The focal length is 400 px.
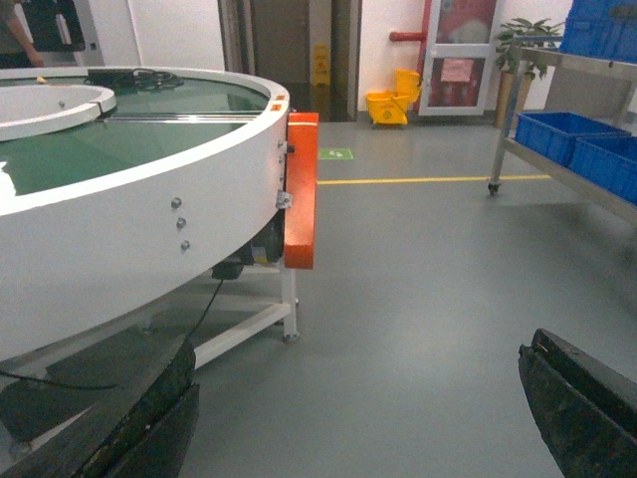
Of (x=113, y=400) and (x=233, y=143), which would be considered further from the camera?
(x=233, y=143)

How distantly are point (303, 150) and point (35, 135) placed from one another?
67.9cm

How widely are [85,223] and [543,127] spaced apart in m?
2.271

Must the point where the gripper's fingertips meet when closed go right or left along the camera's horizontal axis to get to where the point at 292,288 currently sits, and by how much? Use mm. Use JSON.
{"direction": "left", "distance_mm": 136}

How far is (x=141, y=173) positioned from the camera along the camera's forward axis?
2.254ft

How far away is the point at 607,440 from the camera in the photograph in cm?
7.7

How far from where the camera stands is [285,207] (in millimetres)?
1101

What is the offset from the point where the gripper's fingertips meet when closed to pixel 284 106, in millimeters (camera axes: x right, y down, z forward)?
(-135, -430, 1043)

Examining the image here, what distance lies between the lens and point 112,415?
0.233 feet

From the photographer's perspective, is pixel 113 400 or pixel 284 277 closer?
pixel 113 400

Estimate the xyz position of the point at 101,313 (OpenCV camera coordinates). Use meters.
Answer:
(-0.394, 0.111, 0.695)

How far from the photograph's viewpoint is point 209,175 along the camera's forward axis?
2.583ft

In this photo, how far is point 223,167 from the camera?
817 mm

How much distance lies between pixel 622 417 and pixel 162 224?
0.745 m

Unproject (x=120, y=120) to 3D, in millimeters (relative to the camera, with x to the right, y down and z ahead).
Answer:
(-597, -370, 1152)

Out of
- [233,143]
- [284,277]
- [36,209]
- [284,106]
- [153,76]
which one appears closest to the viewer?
[36,209]

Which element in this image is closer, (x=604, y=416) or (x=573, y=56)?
(x=604, y=416)

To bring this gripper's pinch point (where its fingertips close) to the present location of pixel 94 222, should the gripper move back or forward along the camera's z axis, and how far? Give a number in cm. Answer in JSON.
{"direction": "forward", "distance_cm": 53.5}

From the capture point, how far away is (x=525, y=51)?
225.0 centimetres

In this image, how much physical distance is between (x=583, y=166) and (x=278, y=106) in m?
1.564

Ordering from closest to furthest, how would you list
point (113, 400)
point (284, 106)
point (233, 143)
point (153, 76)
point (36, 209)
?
point (113, 400) → point (36, 209) → point (233, 143) → point (284, 106) → point (153, 76)

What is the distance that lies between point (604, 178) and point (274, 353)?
1.628 meters

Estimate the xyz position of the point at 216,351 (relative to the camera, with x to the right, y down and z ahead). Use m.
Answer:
(-0.355, 0.322, 1.275)

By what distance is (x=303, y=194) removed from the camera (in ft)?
3.655

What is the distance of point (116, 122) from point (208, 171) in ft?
1.782

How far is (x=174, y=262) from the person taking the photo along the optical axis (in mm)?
772

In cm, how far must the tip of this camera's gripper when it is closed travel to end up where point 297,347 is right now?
144.6
